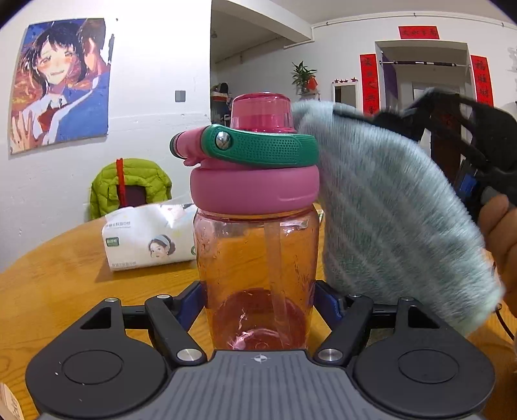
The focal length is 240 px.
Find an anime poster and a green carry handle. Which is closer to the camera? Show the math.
Anime poster: at (78, 111), depth: about 100.9 cm
Green carry handle: at (237, 146), depth: about 8.8 cm
Depths: 8.8 < 100.9
Closer: green carry handle
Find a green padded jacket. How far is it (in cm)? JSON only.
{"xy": [142, 172], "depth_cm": 129.4}
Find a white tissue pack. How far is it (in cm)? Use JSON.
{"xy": [148, 235], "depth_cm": 30.9}
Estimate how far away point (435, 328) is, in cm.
6.5
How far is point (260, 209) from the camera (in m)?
0.097
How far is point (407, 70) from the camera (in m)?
2.467
